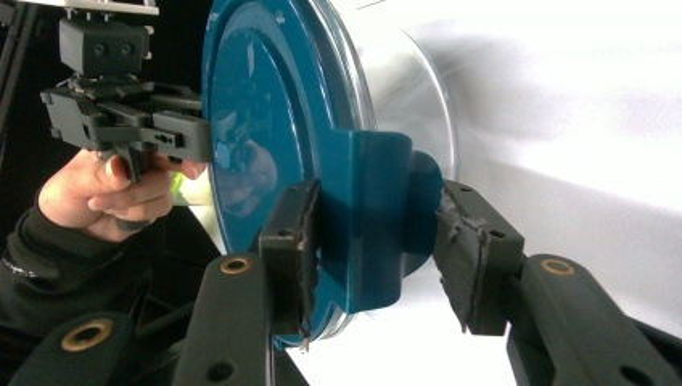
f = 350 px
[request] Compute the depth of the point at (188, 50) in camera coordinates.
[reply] Close to 106.8 cm.
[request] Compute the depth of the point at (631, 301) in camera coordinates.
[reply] Close to 10.7 cm.
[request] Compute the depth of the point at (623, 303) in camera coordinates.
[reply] Close to 10.8 cm.
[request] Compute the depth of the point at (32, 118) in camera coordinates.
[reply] Close to 95.5 cm.
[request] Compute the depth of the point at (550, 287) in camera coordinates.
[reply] Close to 6.1 cm.
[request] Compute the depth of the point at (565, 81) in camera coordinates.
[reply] Close to 13.9 cm.
